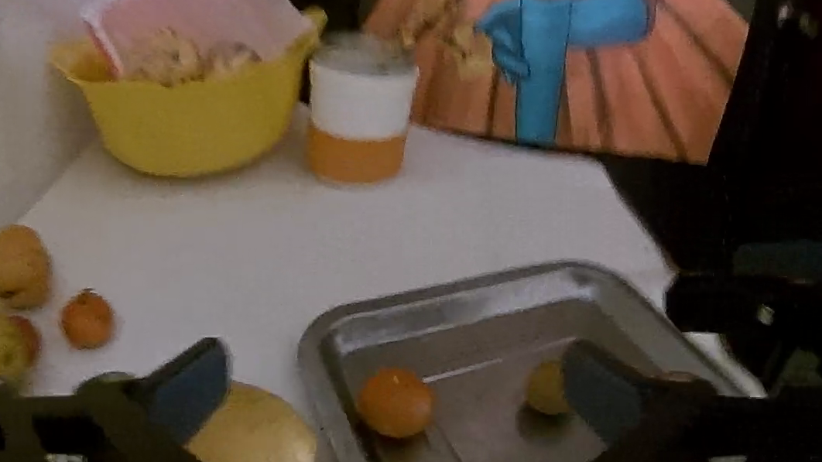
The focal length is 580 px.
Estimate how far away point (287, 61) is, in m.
0.39
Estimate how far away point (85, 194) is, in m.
0.39
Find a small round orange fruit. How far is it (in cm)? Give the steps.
Position in the image: (392, 401)
Edge pixels: (369, 377), (423, 430)
Span in pixels = sqrt((423 - 369)^2 + (430 - 377)^2) = 76 px
True span ≈ 3.3 cm
Depth = focal length * true span / span in pixels = 580 * 3.3 / 76 = 25.2 cm
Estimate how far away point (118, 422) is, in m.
0.08
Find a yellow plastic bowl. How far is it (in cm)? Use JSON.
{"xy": [195, 128], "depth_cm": 37.7}
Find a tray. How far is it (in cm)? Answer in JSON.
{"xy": [474, 338], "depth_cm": 30.7}
